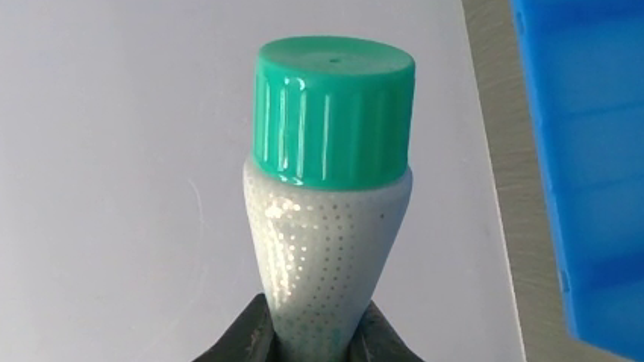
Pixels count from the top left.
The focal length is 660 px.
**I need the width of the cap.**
Approximately 1.0 inches.

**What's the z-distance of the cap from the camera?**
Approximately 3.9 inches.

